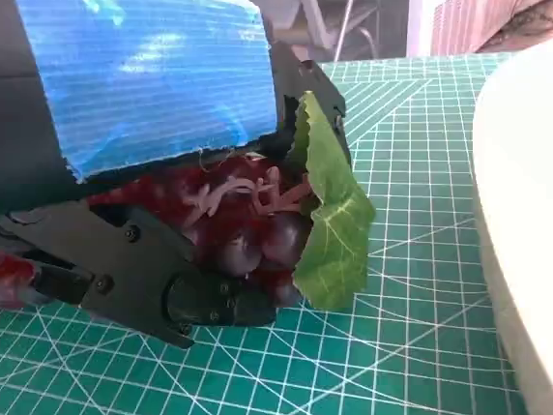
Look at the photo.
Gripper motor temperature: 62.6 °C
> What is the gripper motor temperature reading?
The gripper motor temperature is 62.6 °C.
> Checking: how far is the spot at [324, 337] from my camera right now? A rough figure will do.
131 mm
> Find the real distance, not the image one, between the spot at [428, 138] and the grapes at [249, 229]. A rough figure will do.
150 mm
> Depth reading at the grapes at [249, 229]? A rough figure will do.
110 mm
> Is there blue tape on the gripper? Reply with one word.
Yes
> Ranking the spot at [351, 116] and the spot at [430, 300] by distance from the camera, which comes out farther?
The spot at [351, 116]
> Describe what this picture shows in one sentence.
A black gripper with a strip of blue tape is around a bunch of dark red grapes with a green leaf, above a green mat with white grid lines, with part of a white object at the right edge.
